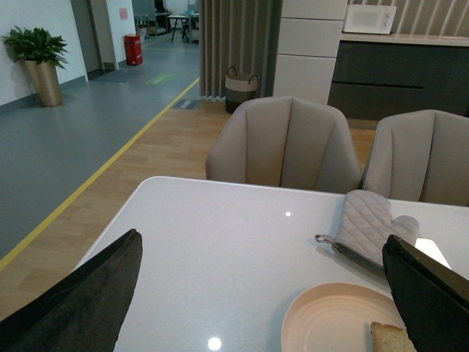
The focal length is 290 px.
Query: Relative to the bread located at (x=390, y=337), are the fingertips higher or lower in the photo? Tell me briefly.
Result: In the photo, the fingertips appear higher than the bread located at (x=390, y=337).
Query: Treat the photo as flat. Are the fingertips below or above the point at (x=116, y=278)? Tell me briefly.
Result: The fingertips appear above the point at (x=116, y=278) in the photo.
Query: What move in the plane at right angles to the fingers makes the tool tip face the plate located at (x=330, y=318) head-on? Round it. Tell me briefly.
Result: 14 centimetres to the right and 34 centimetres down.
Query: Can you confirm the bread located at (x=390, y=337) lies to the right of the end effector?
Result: Yes
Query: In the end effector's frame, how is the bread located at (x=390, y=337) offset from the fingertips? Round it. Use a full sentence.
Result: You'd move 21 centimetres to the right, 33 centimetres down and 17 centimetres forward.
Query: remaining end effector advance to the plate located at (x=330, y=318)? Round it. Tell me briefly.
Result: 20 centimetres or so.
